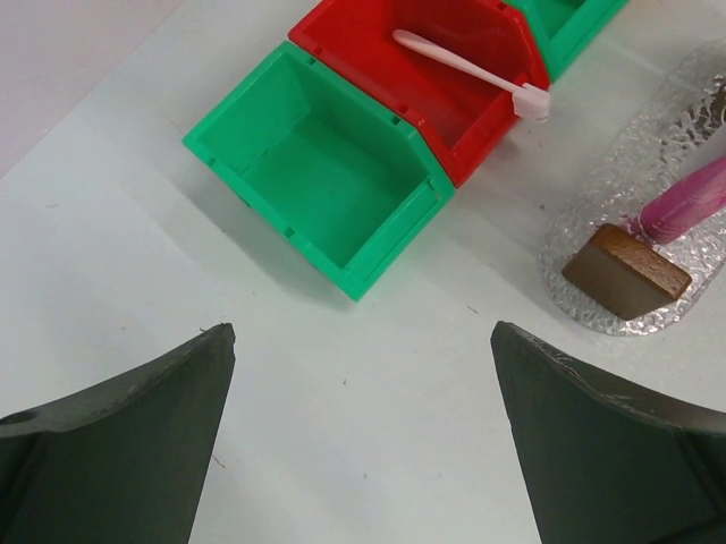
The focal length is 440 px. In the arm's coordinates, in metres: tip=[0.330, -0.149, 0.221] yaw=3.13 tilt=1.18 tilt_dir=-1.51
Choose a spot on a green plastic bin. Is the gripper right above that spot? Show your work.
Green plastic bin: at (331, 167)
Where the gripper would land: (411, 373)
Offset right in the picture: about -0.068 m
Offset up in the picture: about 0.187 m
Picture right, in the arm's axes = (cos(yaw), sin(yaw)) = (cos(3.13), sin(3.13)) = (-1.000, 0.012)
Picture up, in the arm's axes = (-sin(yaw), cos(yaw)) = (-0.012, -1.000)
Move = offset right * picture right + offset up * picture up = -0.068 * (-1.000, 0.012) + 0.187 * (-0.012, -1.000) = (0.066, -0.188) m
New position = tip + move = (0.330, -0.149) + (0.066, -0.188) = (0.396, -0.337) m
Length of the move = sqrt(0.066^2 + (-0.188)^2) = 0.199 m
Lined up (within 0.02 m)? 0.199 >= 0.02, so no
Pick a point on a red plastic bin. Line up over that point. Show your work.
Red plastic bin: at (462, 116)
Where the gripper would land: (411, 373)
Offset right in the picture: about 0.053 m
Offset up in the picture: about 0.227 m
Picture right, in the arm's axes = (cos(yaw), sin(yaw)) = (cos(3.13), sin(3.13)) = (-1.000, 0.012)
Picture up, in the arm's axes = (-sin(yaw), cos(yaw)) = (-0.012, -1.000)
Move = offset right * picture right + offset up * picture up = 0.053 * (-1.000, 0.012) + 0.227 * (-0.012, -1.000) = (-0.056, -0.226) m
New position = tip + move = (0.330, -0.149) + (-0.056, -0.226) = (0.274, -0.375) m
Length of the move = sqrt((-0.056)^2 + (-0.226)^2) = 0.233 m
Lined up before the move (within 0.02 m)? 0.233 >= 0.02, so no
